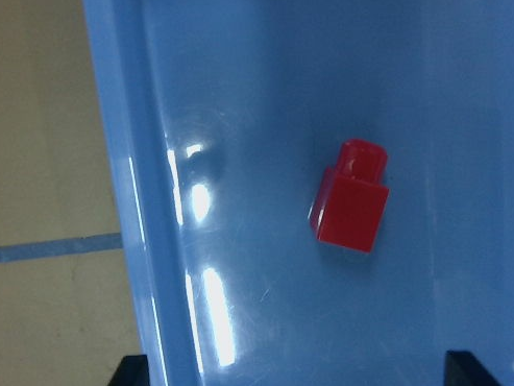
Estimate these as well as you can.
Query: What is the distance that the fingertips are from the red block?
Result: About 11.6 centimetres
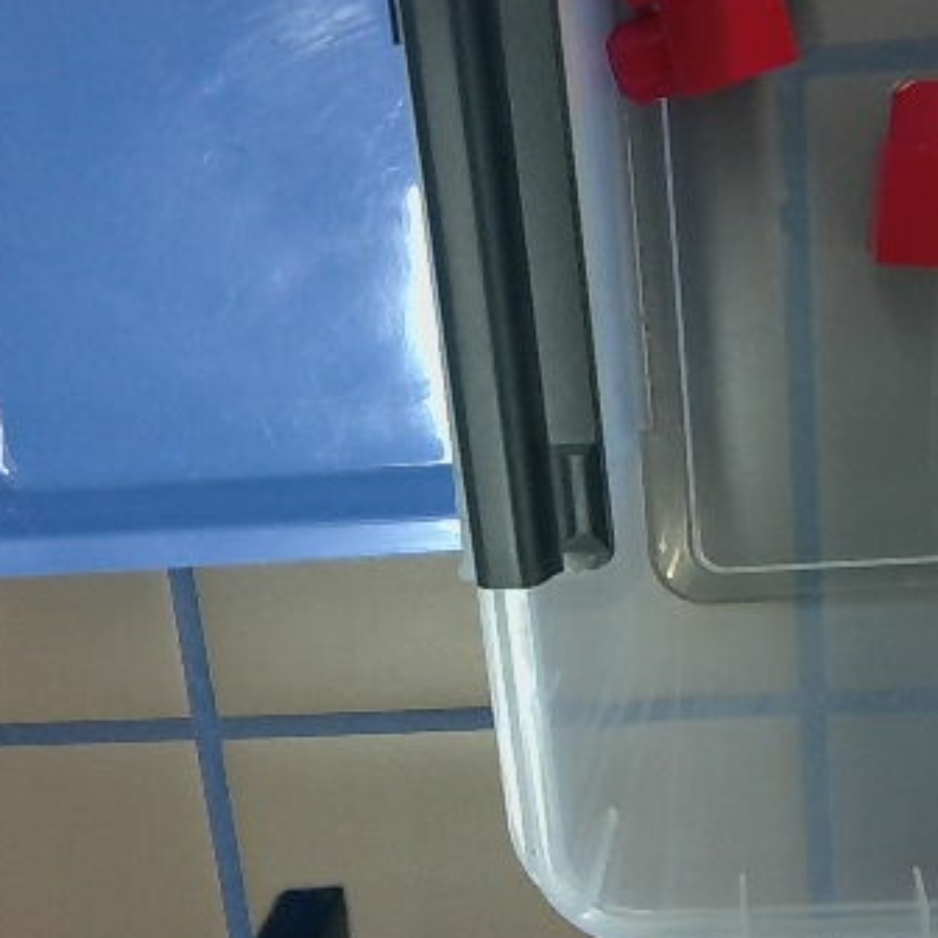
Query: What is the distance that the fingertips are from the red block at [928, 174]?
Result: About 29.1 centimetres
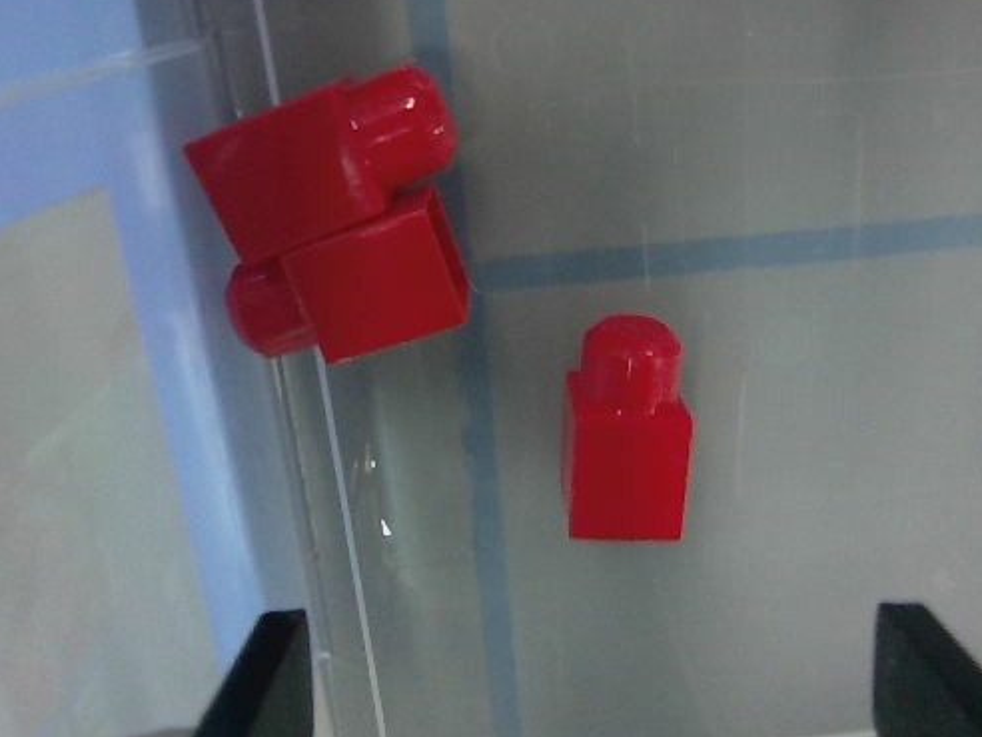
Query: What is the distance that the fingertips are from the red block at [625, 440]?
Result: About 8.2 centimetres
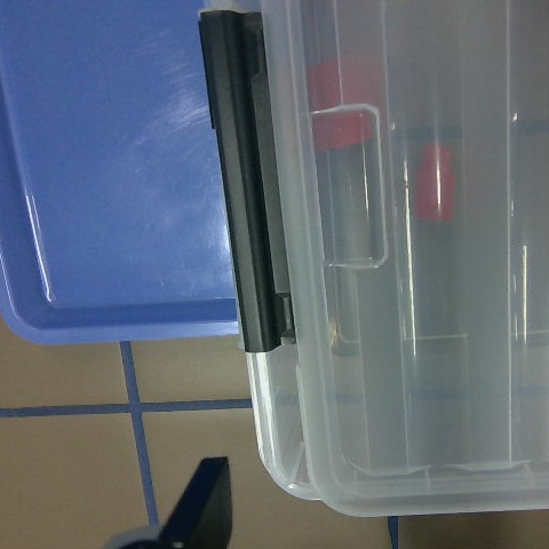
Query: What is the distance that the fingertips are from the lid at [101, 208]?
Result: About 38.7 centimetres
